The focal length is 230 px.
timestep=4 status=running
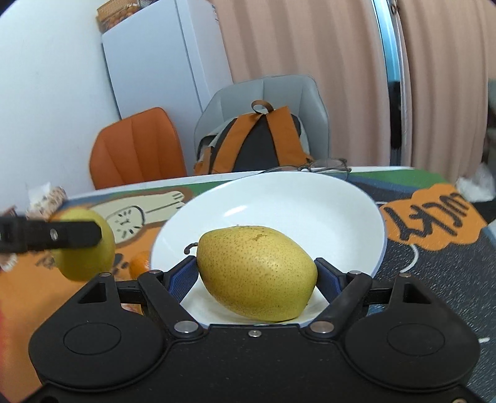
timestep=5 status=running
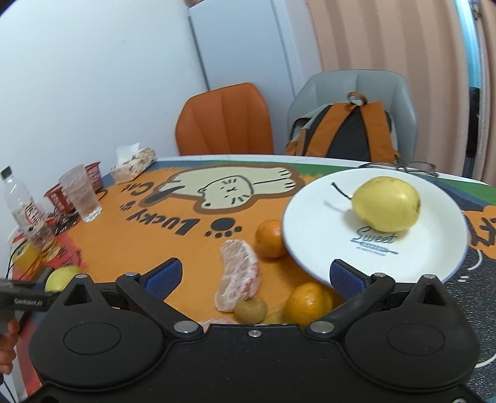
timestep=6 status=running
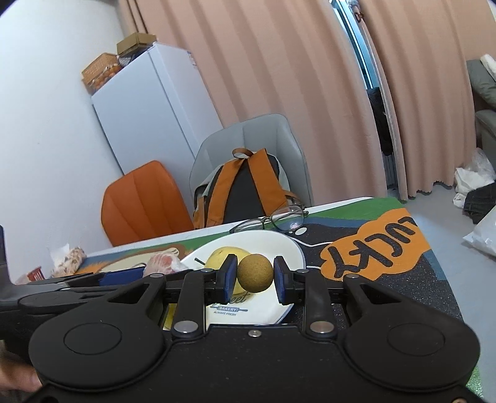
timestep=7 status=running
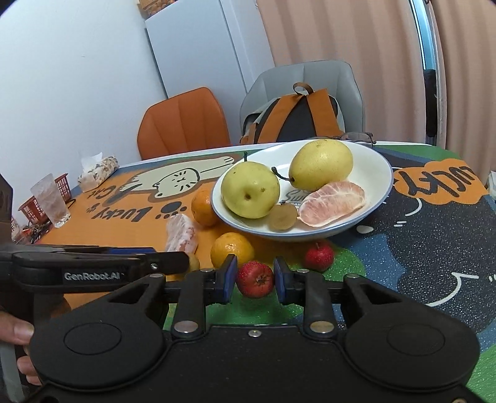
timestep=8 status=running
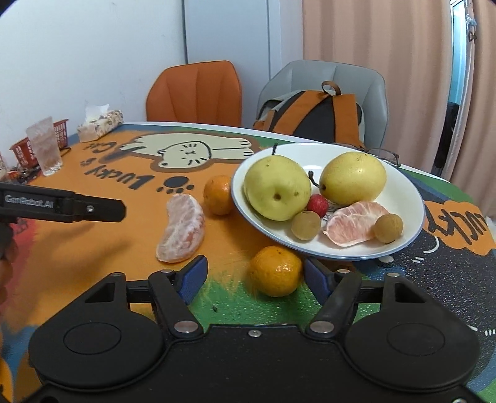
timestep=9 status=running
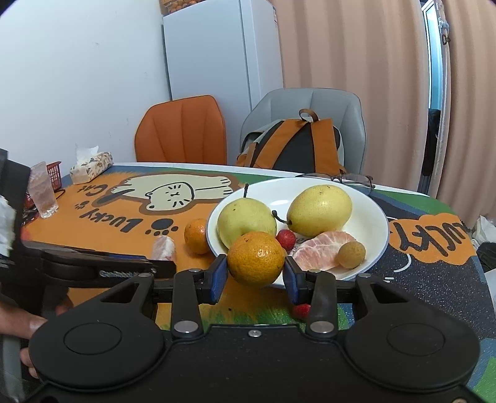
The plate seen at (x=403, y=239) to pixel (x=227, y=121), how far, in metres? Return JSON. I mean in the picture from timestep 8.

{"result_m": 0.970}

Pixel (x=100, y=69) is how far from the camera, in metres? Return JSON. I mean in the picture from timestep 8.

{"result_m": 0.675}

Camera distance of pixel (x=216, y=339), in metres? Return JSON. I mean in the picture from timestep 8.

{"result_m": 0.053}

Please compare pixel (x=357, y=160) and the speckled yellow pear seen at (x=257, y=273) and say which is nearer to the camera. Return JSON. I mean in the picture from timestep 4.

{"result": "speckled yellow pear seen at (x=257, y=273)"}

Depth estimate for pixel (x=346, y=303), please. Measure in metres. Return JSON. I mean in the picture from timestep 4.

{"result_m": 0.069}

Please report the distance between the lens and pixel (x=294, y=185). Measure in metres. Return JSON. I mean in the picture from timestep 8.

{"result_m": 0.191}

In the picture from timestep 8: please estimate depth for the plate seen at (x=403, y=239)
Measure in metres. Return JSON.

{"result_m": 0.164}

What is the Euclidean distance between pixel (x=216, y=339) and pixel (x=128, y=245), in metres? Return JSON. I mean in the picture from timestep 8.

{"result_m": 0.203}

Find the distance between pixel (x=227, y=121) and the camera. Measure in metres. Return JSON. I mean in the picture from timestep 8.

{"result_m": 1.006}

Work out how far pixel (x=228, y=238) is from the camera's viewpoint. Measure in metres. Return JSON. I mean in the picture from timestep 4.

{"result_m": 0.122}

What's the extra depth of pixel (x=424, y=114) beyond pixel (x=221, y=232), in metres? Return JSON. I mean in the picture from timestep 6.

{"result_m": 0.630}

